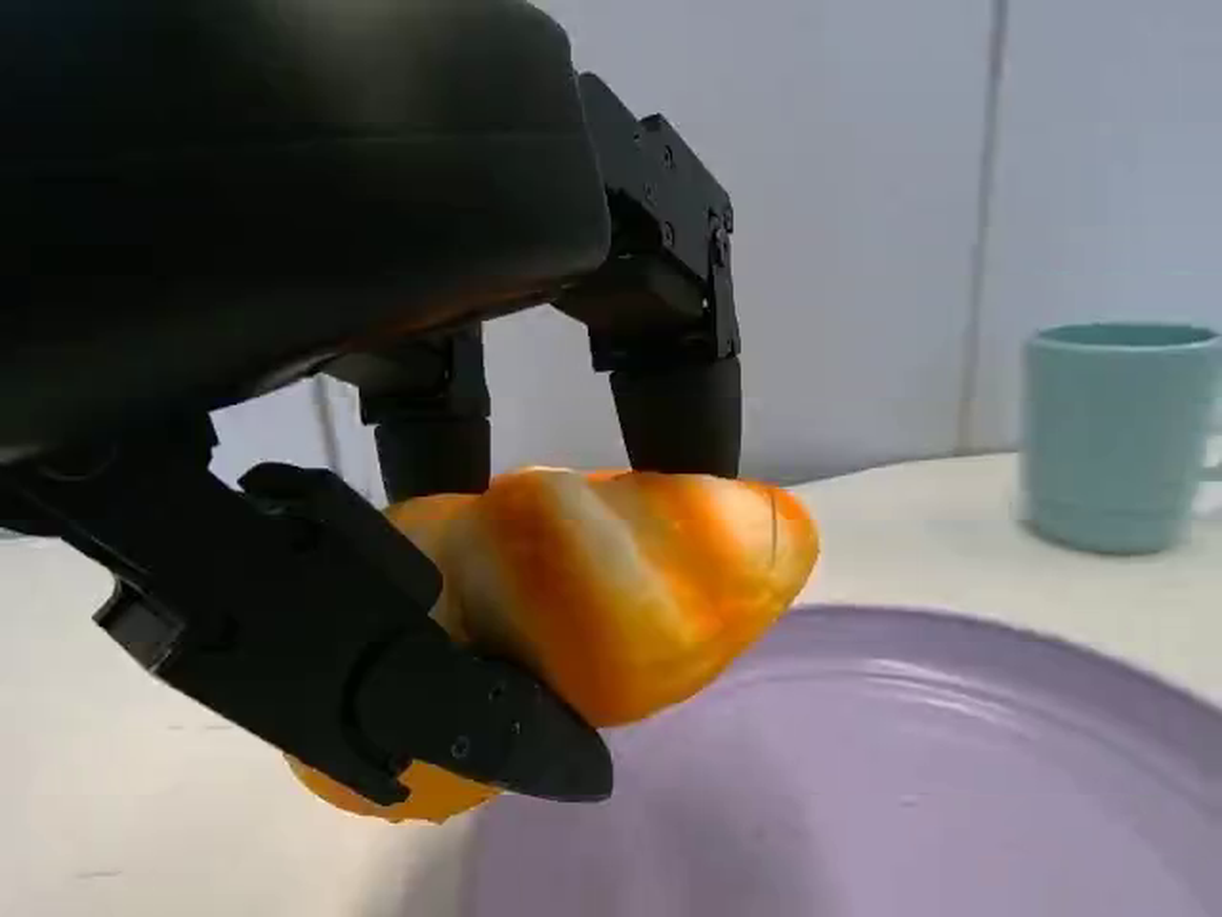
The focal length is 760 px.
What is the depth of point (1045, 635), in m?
0.233
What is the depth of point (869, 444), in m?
0.479
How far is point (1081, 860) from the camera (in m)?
0.181
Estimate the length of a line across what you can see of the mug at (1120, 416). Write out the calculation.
Actual size ≈ 11.4 cm
Edges: (1120, 323), (1120, 554)
Apparent size = 554 - 323 = 231 px
